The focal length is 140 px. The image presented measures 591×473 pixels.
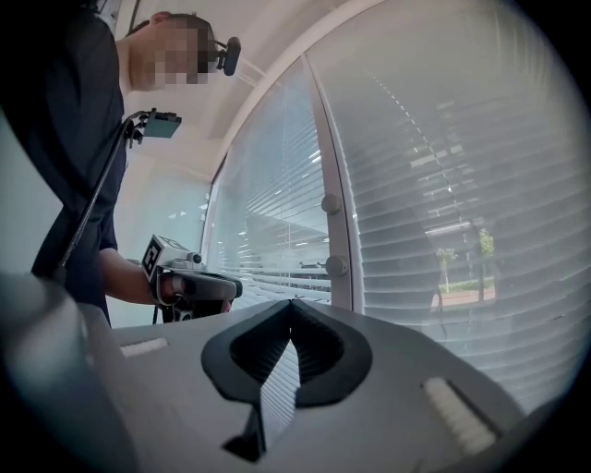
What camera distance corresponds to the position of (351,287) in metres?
0.178

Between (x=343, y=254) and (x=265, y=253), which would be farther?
(x=265, y=253)

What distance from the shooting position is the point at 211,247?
0.874m

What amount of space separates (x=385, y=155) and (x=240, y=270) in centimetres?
54.7

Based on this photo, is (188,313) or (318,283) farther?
(318,283)

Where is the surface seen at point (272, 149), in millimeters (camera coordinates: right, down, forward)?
(-79, -325, 496)

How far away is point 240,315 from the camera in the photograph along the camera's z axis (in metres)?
0.078

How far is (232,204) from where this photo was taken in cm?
71.3

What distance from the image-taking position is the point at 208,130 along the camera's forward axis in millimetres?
1751

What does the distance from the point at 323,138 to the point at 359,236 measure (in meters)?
0.226

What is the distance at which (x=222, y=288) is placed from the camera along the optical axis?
135 mm

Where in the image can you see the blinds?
[443,186]

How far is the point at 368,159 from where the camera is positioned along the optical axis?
0.202 metres

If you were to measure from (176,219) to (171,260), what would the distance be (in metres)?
1.688

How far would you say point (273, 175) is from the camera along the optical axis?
1.474 feet

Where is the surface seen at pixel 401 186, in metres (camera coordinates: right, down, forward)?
(0.151, -0.065, 0.161)

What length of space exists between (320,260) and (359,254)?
82 millimetres

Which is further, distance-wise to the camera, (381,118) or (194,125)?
(194,125)
